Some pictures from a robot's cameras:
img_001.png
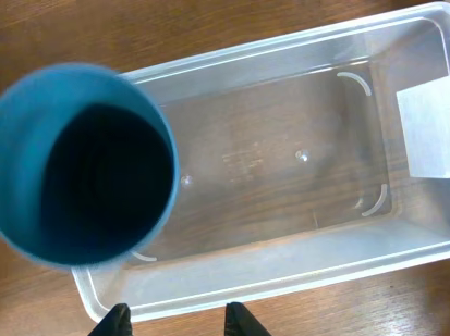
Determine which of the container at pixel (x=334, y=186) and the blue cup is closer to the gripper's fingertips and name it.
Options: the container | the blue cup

the blue cup

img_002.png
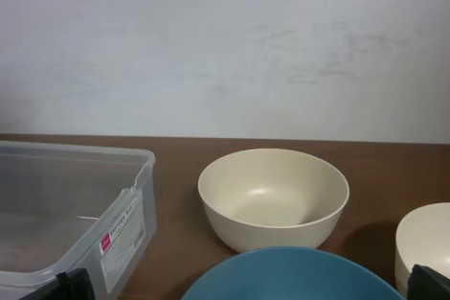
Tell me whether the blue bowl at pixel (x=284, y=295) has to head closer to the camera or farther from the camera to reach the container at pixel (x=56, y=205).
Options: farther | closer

farther

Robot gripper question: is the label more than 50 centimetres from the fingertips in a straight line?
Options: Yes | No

No

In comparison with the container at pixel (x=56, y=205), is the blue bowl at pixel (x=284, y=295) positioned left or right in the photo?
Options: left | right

right

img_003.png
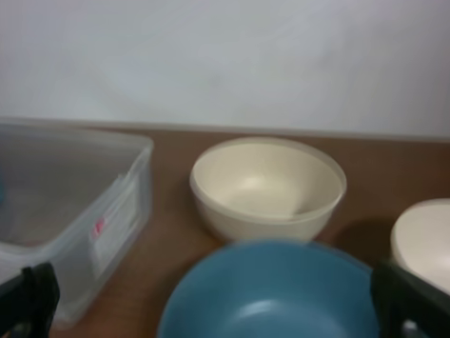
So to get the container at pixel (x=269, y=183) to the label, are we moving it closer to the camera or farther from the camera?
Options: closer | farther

closer

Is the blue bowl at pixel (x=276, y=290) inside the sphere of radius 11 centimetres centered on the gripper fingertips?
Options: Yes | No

No

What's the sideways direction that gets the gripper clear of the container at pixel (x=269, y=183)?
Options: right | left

left

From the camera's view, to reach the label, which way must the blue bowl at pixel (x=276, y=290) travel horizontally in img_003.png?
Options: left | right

left

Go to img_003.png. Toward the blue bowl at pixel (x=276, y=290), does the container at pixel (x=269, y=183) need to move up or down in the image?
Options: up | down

down

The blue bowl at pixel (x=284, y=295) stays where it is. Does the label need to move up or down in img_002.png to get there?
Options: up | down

down

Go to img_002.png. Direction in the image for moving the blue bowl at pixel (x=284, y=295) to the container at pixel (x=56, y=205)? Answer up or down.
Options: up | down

up

